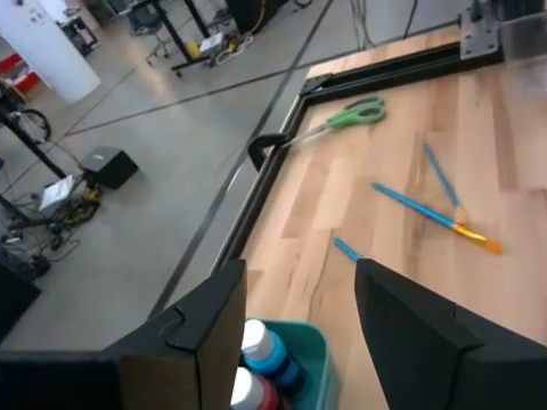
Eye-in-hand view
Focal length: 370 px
Q: Say how far the surface at (266,276) is from the surface at (125,211). In m, please.
A: 2.52 meters.
Q: dist the surface at (132,284) to the surface at (279,231)? In m, please.
A: 1.81 meters.
Q: hey which is further back, the surface at (39,170) or the surface at (125,211)
A: The surface at (39,170).
Q: Checking: how far is the surface at (132,284) from my camera right now? In m, please.
A: 2.09 meters.
Q: Given the surface at (413,84) and the surface at (279,231), return the one closer to the camera.
A: The surface at (279,231).
Q: Estimate the distance from the camera to the surface at (266,276). In m, please.
A: 0.48 meters.
